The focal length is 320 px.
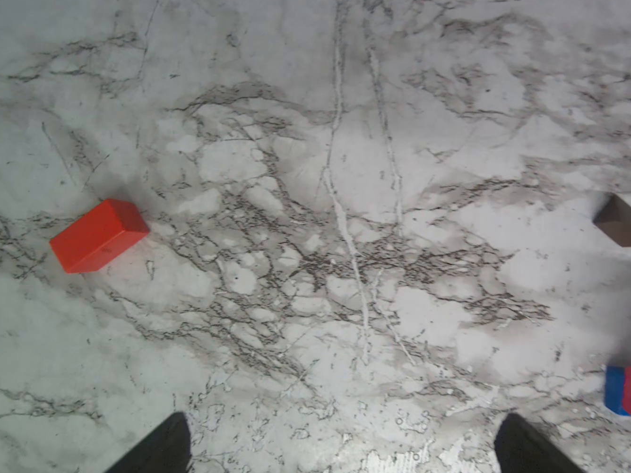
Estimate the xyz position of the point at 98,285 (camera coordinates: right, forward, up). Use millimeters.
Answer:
(-191, 298, -41)

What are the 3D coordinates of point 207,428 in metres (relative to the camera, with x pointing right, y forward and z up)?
(-0.093, 0.278, -0.157)

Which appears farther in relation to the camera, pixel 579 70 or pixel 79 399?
pixel 79 399

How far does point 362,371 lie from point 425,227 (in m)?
0.124

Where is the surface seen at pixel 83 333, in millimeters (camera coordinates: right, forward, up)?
(-205, 299, -82)

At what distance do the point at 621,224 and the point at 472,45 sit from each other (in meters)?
0.170

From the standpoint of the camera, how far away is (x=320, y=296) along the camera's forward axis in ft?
0.874

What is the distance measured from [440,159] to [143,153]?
256mm

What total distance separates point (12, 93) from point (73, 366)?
0.236 metres

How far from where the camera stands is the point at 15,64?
316 millimetres

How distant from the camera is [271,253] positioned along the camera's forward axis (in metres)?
0.274

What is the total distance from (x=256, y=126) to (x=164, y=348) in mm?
198

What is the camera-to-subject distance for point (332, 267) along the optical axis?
0.266 meters

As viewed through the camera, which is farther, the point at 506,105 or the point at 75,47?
the point at 75,47

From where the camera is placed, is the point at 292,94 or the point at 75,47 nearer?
the point at 292,94

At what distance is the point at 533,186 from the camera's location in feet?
0.797

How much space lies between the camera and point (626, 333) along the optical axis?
228 mm

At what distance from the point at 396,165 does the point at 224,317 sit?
0.190 metres

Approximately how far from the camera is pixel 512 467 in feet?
0.254

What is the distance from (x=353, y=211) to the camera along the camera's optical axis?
265 millimetres

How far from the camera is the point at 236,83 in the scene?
284mm
